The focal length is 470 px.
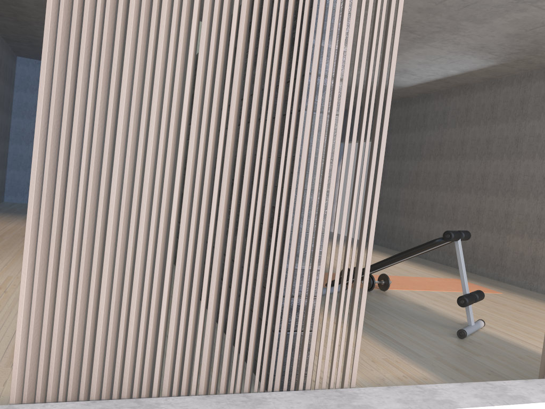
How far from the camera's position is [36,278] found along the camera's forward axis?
4.28 feet

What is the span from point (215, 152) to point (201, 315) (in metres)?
0.51

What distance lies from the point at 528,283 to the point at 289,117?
5478 millimetres

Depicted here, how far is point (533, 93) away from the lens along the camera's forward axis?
19.8 ft

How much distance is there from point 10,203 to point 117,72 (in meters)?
8.73

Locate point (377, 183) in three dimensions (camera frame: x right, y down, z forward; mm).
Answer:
(369, -74, 1656)

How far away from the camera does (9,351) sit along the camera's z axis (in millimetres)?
2256

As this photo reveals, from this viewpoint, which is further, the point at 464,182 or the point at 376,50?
the point at 464,182

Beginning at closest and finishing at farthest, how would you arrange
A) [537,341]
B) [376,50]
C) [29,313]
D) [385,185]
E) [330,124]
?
1. [29,313]
2. [330,124]
3. [537,341]
4. [376,50]
5. [385,185]

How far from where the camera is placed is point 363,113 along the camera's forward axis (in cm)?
162

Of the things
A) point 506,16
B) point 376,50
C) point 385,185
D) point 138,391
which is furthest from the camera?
point 385,185

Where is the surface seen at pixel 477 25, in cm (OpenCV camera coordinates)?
(207, -181, 478)

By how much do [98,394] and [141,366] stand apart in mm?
143

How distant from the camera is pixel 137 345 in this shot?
1.44 m

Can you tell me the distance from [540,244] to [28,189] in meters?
8.74

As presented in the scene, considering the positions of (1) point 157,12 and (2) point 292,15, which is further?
(2) point 292,15

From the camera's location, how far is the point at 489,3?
13.9 feet

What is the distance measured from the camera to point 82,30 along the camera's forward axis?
130cm

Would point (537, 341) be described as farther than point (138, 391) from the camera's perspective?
Yes

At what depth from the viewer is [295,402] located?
1.50m

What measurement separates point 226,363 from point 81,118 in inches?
34.3

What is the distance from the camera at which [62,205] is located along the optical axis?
1.33 meters

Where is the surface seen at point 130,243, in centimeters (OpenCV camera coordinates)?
(-42, 11, 138)
